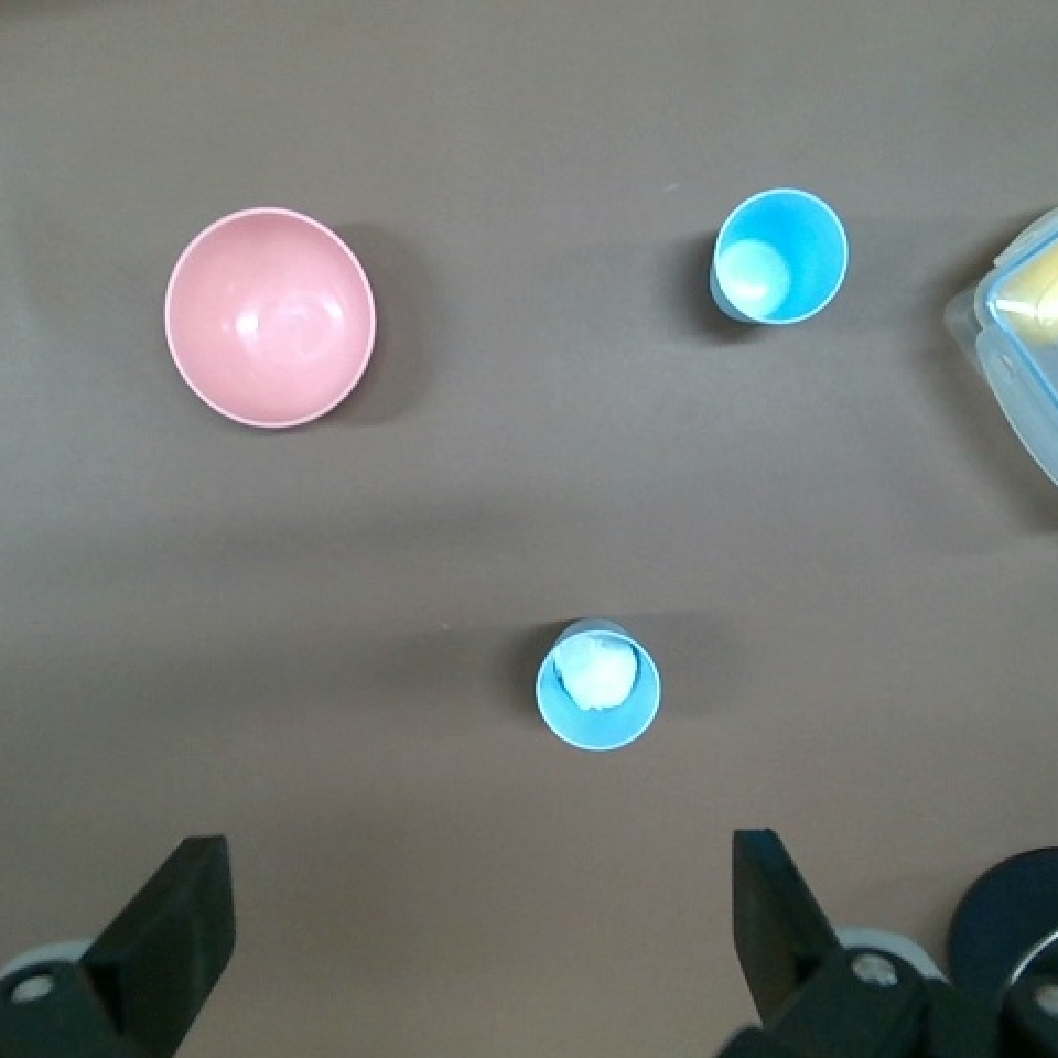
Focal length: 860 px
- the pink bowl breadth: 13.4 cm
- the pink bowl distance to camera: 57.1 cm
- camera range to the blue cup @ <783, 243>: 54.9 cm
